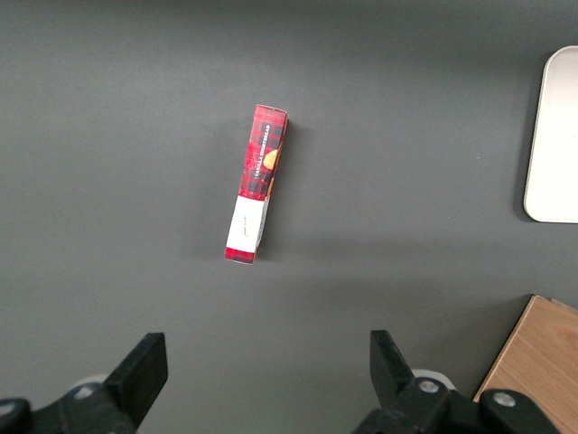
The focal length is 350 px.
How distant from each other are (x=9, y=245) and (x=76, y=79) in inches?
11.46

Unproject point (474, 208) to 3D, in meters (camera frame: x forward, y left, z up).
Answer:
(0.569, -0.299, 0.022)

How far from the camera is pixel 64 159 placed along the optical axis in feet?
1.79

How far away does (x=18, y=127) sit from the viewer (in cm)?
53.6

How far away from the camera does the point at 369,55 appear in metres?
0.52

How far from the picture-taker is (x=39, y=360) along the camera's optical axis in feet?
2.00

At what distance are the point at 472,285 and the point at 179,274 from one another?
19.52 inches

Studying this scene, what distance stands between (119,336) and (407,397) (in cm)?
62.6

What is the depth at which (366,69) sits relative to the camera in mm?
526

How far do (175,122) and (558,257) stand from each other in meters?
0.67

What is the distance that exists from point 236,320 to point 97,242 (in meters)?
0.26

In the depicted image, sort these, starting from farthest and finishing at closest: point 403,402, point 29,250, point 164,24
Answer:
1. point 29,250
2. point 164,24
3. point 403,402

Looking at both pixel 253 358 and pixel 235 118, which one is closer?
pixel 235 118

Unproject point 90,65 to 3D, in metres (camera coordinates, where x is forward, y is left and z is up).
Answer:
(0.521, 0.301, 0.234)

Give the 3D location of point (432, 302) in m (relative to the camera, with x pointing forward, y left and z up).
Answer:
(0.599, -0.241, -0.138)

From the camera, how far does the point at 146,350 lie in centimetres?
12.3

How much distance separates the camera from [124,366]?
0.11 meters

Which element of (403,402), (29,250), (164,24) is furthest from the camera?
(29,250)

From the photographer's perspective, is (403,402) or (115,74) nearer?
(403,402)

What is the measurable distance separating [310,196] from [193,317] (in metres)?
0.29

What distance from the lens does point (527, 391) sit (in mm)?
545

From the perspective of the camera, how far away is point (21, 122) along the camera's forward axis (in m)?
0.54

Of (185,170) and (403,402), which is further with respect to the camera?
(185,170)
